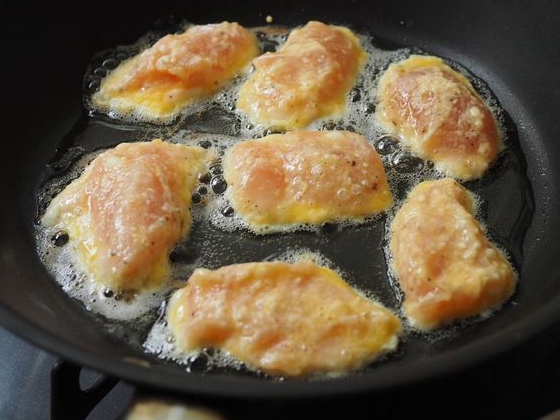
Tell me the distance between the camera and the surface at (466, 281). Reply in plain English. The depth of the surface at (466, 281) is 40.7 cm.
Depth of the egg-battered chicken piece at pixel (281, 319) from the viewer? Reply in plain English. From the lens, the egg-battered chicken piece at pixel (281, 319) is about 39.8 cm away.
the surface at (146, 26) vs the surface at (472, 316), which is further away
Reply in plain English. Checking the surface at (146, 26) against the surface at (472, 316), the farther from the camera turns out to be the surface at (146, 26).
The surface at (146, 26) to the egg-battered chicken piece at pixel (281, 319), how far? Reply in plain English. The real-world distance between the surface at (146, 26) and the egg-battered chicken piece at pixel (281, 319) is approximately 17.5 cm.
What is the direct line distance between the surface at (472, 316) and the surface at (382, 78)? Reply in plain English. Measured point to point, the surface at (472, 316) and the surface at (382, 78) are 12.8 cm apart.
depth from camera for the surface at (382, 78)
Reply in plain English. From the lens, the surface at (382, 78) is about 49.7 cm away.
